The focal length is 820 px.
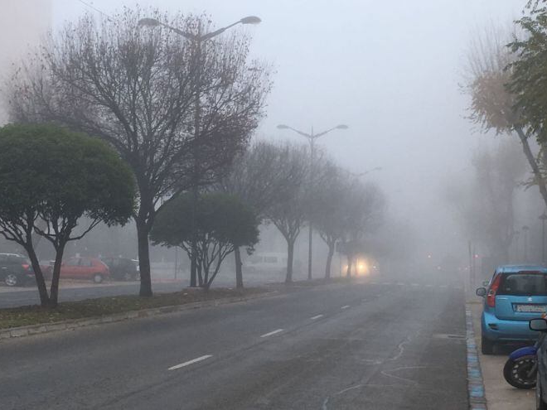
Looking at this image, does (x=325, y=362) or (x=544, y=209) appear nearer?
(x=325, y=362)

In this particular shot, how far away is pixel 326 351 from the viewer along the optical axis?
1568cm

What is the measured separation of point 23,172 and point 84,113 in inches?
317

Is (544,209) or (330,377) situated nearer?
(330,377)

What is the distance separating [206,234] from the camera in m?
36.9

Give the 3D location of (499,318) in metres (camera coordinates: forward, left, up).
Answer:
(15.22, -4.23, -2.13)

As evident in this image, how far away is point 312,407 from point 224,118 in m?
18.9

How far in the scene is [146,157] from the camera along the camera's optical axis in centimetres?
2717

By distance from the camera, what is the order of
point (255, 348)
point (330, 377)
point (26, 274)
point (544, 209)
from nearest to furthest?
point (330, 377) → point (255, 348) → point (26, 274) → point (544, 209)

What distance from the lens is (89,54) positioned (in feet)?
83.0

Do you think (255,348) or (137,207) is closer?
(255,348)

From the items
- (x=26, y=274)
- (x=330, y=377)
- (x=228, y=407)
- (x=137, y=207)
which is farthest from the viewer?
(x=26, y=274)

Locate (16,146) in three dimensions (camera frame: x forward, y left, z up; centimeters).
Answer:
(1967, 617, 141)

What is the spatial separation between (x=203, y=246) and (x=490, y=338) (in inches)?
842

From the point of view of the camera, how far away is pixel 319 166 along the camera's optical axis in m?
59.5

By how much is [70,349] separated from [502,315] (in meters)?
8.11

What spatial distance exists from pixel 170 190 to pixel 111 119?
14.1ft

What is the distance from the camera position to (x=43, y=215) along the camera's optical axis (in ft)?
68.4

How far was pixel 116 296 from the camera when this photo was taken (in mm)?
27533

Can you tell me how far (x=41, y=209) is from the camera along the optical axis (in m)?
20.1

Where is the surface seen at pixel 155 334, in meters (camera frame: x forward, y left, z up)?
(18.74, 2.71, -2.96)

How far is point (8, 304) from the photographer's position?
85.2 feet

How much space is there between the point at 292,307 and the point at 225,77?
28.6 ft
